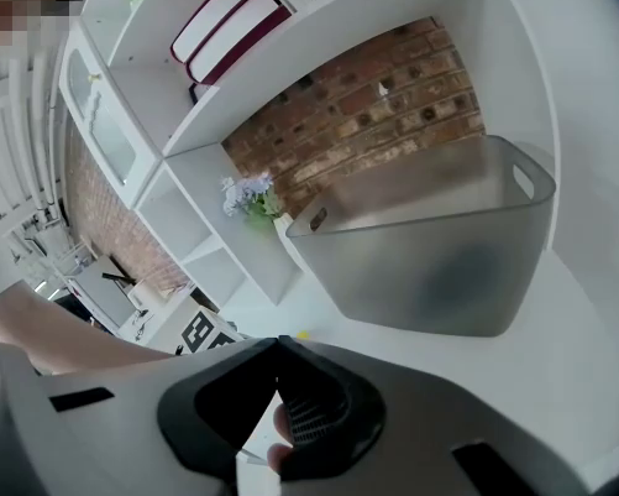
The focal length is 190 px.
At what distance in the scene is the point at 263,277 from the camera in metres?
0.528

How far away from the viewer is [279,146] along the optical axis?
1.817 ft

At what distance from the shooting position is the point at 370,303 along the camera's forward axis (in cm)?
31.0

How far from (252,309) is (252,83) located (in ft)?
2.002

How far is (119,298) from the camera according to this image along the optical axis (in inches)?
57.93

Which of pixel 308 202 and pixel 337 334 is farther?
pixel 308 202

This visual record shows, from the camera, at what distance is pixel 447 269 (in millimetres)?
190

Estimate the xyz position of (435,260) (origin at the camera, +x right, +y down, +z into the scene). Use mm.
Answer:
(138, 13, 191)

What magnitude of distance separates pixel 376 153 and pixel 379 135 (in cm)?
5.4

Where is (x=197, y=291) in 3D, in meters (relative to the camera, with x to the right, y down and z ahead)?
(-0.811, 0.324, 1.192)

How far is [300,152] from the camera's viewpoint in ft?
1.821

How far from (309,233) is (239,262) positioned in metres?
0.219

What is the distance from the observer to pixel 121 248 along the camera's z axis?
1.311 metres

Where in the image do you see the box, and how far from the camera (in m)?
(436, 248), 0.180 m

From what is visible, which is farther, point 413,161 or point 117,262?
point 117,262

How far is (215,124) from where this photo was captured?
355 mm

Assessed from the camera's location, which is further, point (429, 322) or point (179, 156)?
point (179, 156)

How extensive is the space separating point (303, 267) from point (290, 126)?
0.442m
